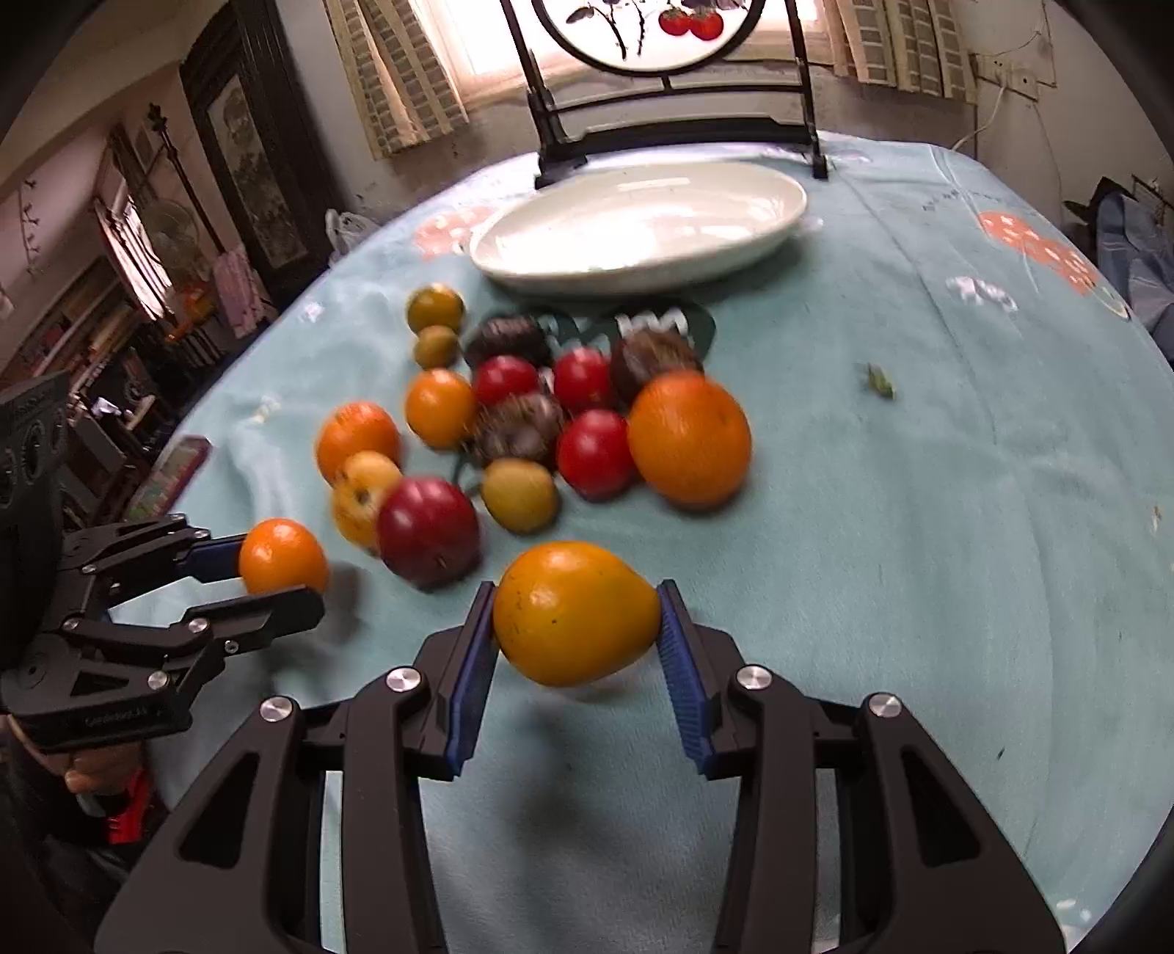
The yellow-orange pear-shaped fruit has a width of 41 millimeters.
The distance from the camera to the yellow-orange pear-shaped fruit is 97 millimeters.
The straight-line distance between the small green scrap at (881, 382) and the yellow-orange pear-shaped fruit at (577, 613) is 165 millimeters.
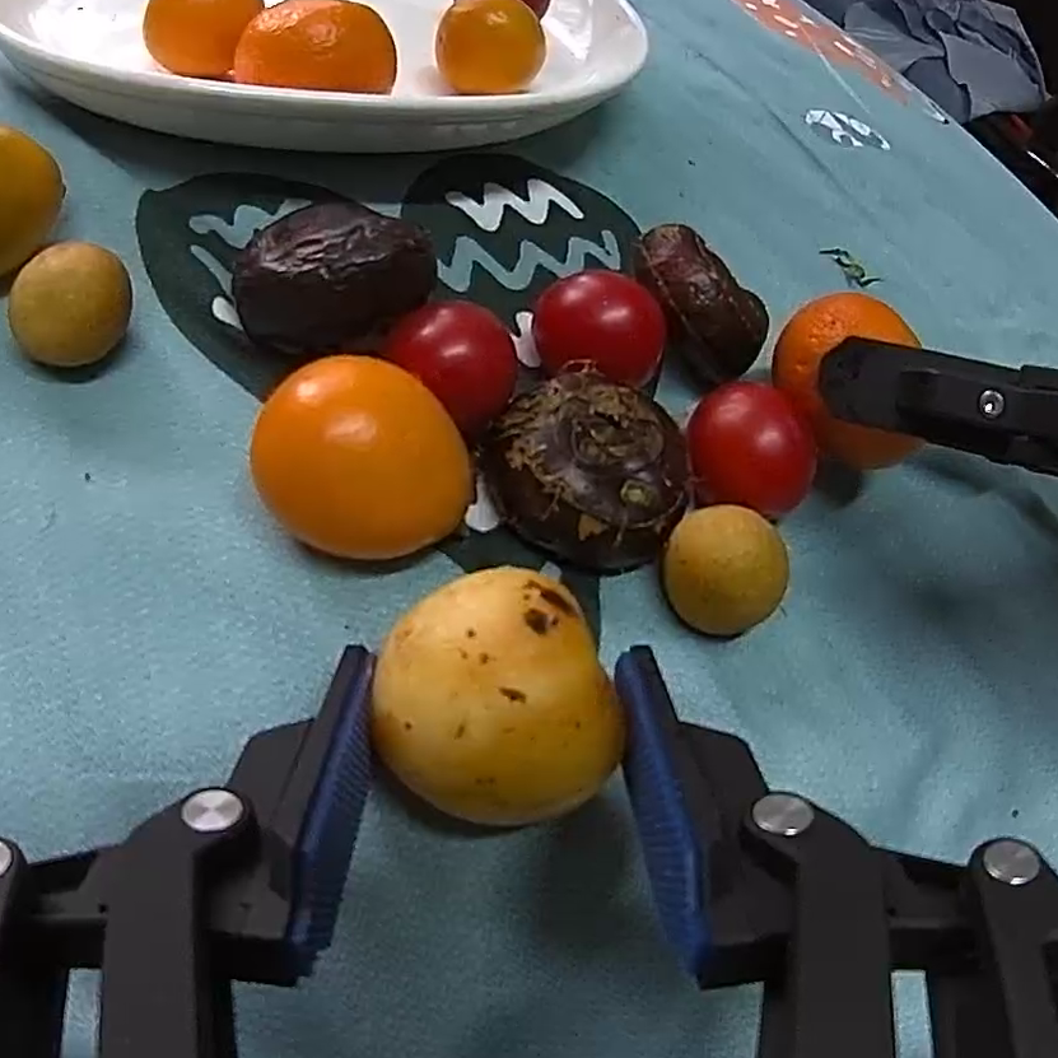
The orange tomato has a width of 35 millimeters.
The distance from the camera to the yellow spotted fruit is 100 millimeters.
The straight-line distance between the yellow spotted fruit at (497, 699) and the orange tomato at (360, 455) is 46 millimeters.
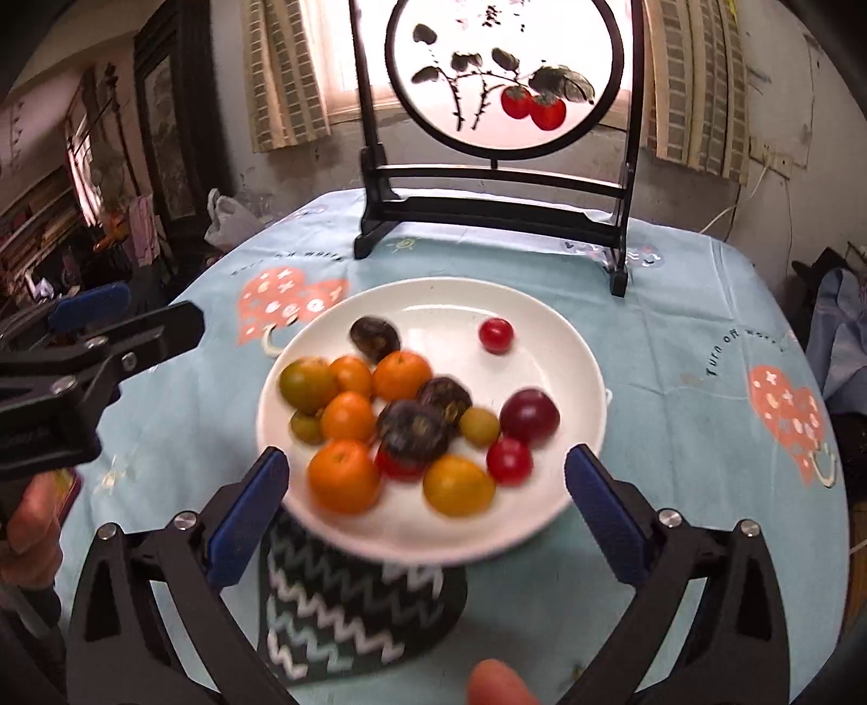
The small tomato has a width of 31 millimeters.
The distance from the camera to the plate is 282 millimeters.
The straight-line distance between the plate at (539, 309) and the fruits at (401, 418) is 166 millimeters.
